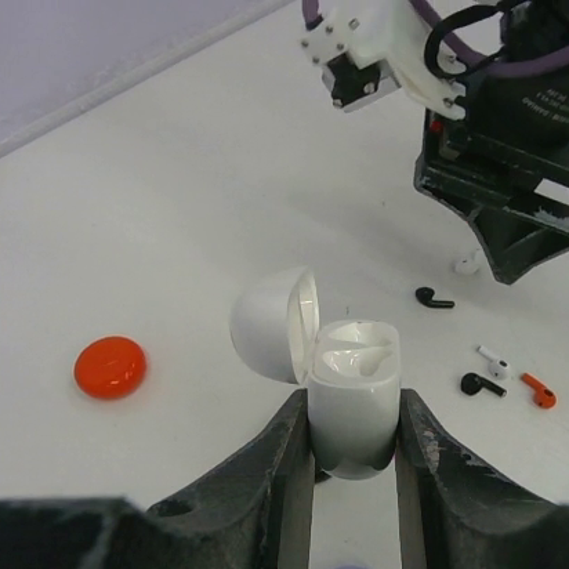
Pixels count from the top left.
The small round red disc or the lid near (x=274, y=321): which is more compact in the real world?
The lid.
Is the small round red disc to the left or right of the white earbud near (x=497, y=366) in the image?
Left.
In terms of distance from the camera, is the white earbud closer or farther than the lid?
Farther.
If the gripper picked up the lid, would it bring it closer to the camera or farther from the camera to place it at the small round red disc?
Farther.
